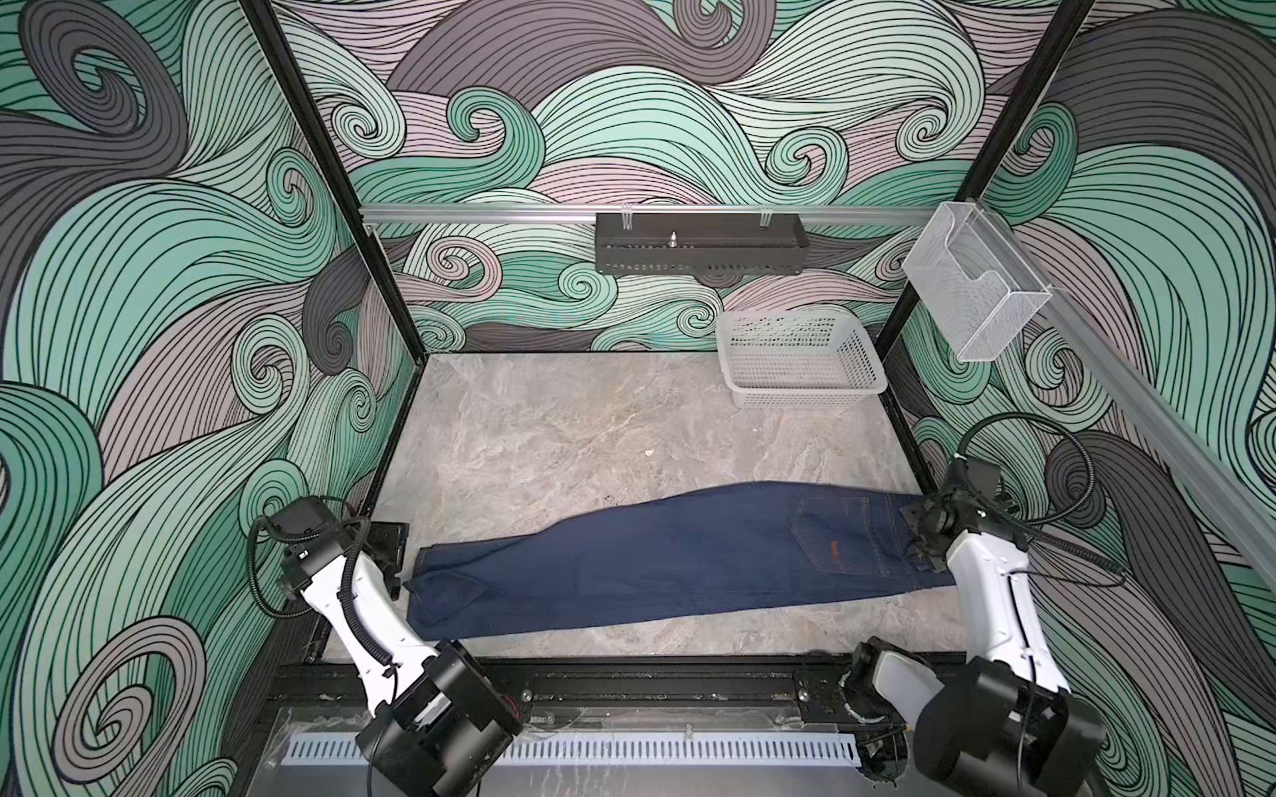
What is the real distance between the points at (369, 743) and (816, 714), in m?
0.640
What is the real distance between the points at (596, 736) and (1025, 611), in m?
0.589
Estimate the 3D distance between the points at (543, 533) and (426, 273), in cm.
65.4
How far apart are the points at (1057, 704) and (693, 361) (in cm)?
92.9
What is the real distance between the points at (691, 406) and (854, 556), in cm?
45.9
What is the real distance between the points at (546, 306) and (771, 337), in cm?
57.6
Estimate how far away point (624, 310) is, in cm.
119.9
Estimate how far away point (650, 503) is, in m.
0.972
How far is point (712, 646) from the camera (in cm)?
80.1
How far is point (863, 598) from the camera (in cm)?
84.8
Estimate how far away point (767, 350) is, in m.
1.248
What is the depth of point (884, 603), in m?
0.849
